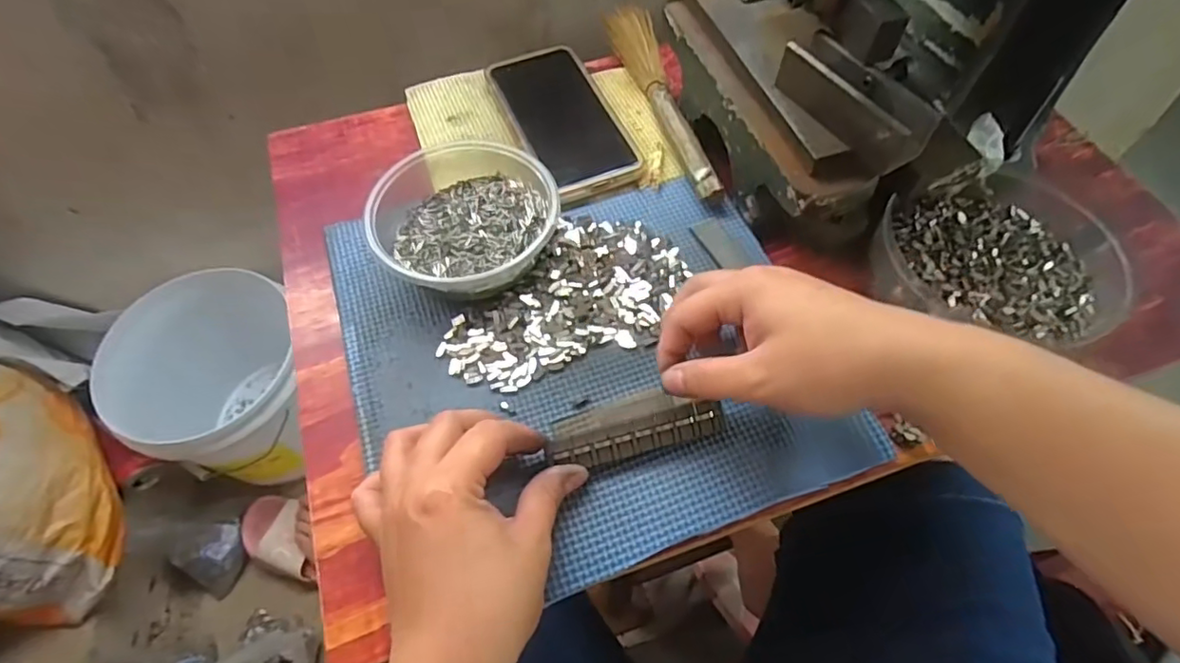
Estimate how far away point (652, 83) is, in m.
0.450
